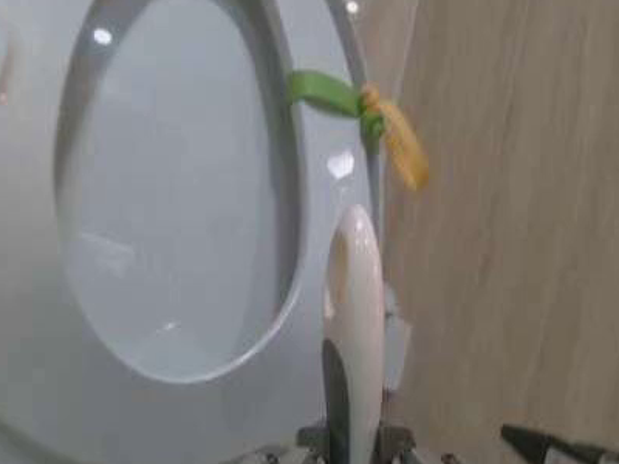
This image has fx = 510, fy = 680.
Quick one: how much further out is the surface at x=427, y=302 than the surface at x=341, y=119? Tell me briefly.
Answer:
I'd say 12.9 in.
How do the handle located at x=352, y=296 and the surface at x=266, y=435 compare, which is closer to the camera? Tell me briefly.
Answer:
The closer one is the handle located at x=352, y=296.
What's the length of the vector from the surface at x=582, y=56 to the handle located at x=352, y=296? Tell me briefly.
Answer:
Somewhere around 26.0 in.
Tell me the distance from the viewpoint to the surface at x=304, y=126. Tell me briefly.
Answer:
That's 18.8 in.
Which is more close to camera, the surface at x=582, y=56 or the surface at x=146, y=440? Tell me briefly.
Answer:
Pretty sure it's the surface at x=146, y=440.
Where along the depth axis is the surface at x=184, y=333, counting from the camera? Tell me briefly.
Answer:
Somewhere near 18.1 in.
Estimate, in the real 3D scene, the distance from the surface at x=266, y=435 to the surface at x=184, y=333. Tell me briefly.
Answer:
It's about 4.0 in.
